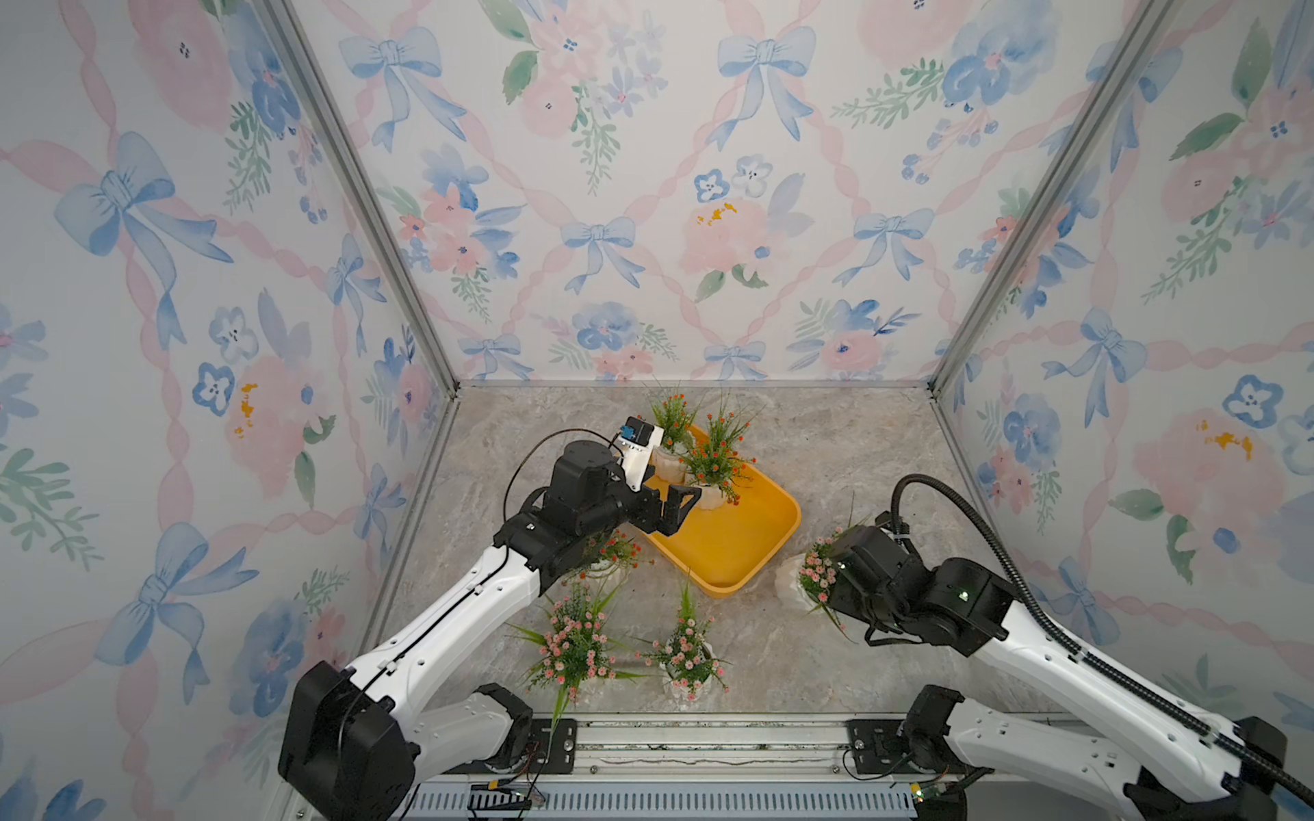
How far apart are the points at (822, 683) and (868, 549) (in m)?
0.382
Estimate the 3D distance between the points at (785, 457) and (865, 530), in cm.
53.0
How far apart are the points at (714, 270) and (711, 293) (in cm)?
5.6
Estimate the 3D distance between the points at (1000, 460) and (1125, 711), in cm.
71.5
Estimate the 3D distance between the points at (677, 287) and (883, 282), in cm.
42.5
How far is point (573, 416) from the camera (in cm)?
117.2
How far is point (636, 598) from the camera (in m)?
0.904
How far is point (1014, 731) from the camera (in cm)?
58.2
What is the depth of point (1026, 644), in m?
0.468
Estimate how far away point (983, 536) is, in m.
0.495
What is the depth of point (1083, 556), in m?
0.843
